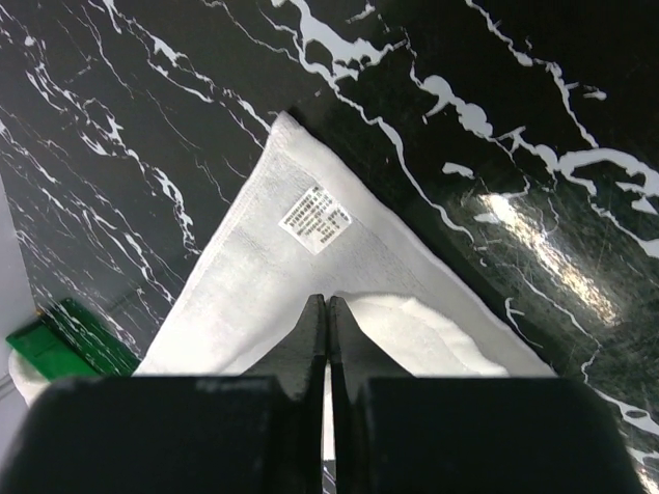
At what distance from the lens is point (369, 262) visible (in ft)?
0.648

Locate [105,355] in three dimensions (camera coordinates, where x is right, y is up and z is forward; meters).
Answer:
(-0.356, -0.172, 0.642)

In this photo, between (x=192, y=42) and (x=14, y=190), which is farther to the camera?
(x=14, y=190)

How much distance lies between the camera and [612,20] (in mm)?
104

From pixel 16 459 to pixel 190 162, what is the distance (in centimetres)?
22.4

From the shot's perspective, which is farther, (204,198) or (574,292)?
(204,198)

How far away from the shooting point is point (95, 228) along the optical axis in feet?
1.222

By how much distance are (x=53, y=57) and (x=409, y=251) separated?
25.2 centimetres

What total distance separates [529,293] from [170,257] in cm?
26.0

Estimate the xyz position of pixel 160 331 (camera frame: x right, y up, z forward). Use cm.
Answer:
(-17.9, -8.9, 42.8)

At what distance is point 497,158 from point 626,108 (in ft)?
0.124

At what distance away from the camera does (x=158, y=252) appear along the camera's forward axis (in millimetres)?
326

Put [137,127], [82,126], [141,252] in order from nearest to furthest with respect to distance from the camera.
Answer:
[137,127], [82,126], [141,252]

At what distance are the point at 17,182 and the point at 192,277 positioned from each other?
257mm

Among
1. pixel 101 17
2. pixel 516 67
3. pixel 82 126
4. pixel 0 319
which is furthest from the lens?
pixel 0 319

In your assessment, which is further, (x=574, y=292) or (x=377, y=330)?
(x=377, y=330)

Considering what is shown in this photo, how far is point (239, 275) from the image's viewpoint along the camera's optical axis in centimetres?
27.3

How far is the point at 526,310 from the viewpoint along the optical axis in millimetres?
166

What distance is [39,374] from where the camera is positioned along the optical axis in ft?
2.382

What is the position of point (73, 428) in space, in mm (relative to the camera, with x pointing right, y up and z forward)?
(-20, -14, 32)

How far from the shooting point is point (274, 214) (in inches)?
8.58

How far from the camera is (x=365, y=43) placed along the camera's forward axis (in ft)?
0.466

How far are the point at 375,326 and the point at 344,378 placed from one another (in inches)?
5.47
